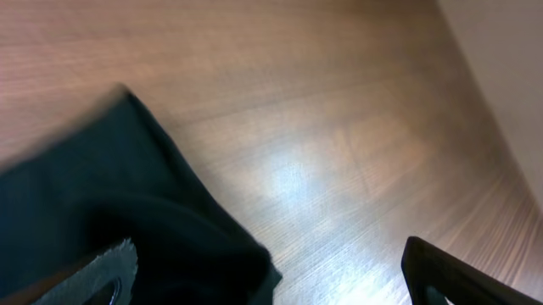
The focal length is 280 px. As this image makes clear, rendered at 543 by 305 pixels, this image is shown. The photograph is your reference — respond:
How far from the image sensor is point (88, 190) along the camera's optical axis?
0.647 feet

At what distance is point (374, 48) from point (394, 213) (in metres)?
0.26

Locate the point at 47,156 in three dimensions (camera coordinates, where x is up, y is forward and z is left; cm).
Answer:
(-0.2, 19.1, 15.7)

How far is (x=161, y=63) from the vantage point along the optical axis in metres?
0.25

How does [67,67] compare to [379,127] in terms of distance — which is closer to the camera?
[67,67]

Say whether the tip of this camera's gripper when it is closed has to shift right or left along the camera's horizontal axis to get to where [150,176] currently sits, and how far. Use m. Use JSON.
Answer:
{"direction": "left", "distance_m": 0.097}

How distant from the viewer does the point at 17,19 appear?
203mm

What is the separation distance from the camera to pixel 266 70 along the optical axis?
0.31 m

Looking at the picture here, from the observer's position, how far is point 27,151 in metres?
0.19

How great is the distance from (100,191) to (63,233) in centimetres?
3.4

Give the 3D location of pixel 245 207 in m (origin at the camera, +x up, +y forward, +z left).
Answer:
(-0.051, 0.255, 0.024)

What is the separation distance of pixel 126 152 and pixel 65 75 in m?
0.07

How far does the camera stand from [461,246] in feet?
1.35

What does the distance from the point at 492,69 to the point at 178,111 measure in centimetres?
67.5

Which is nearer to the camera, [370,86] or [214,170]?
[214,170]

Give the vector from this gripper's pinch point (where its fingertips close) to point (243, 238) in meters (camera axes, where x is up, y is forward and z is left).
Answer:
(-0.042, 0.149, 0.025)

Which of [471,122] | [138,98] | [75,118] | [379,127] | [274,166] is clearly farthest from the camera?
[471,122]

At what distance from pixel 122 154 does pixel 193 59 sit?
0.11 meters

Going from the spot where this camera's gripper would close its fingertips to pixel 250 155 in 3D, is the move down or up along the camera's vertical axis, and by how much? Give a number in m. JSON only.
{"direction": "up", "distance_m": 0.032}

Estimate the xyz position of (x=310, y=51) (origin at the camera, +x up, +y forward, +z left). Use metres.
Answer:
(0.133, 0.358, -0.051)

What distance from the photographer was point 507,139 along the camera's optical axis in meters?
0.60

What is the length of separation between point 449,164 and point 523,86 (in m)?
0.29

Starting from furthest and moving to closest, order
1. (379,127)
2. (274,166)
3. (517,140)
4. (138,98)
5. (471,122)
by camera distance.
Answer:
(517,140) > (471,122) > (379,127) > (274,166) > (138,98)

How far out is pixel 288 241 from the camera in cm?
26.7

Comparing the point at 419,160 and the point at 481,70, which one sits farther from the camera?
the point at 481,70

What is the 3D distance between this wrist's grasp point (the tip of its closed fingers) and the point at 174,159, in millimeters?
163

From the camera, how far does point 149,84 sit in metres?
0.24
